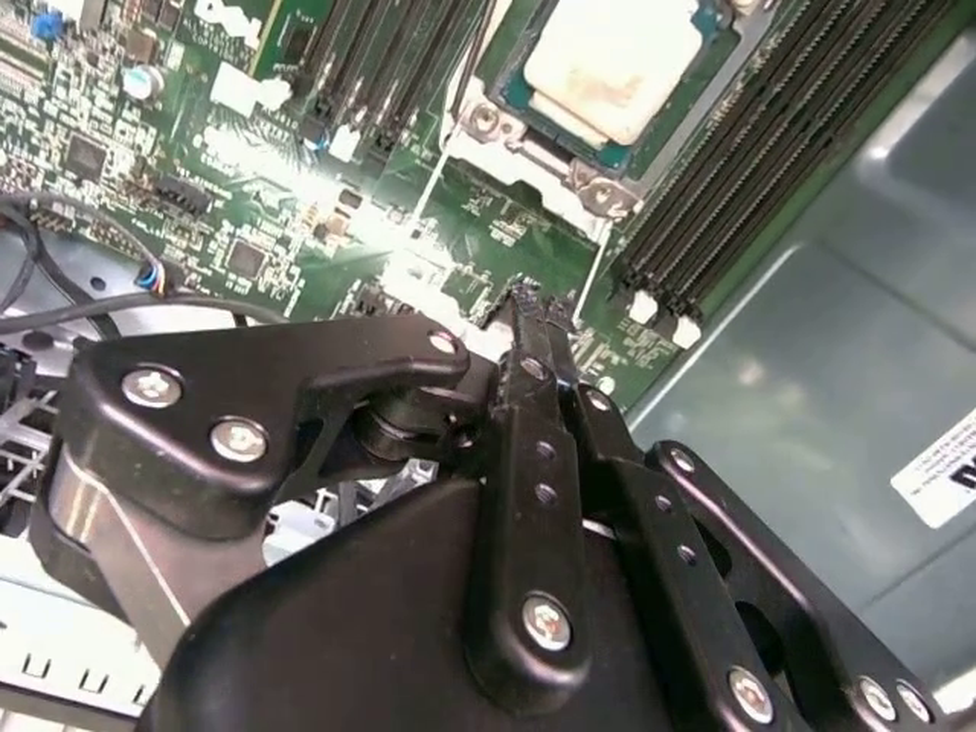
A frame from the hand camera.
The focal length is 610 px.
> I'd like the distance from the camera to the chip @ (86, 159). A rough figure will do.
20 centimetres
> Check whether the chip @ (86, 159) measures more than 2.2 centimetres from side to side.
No
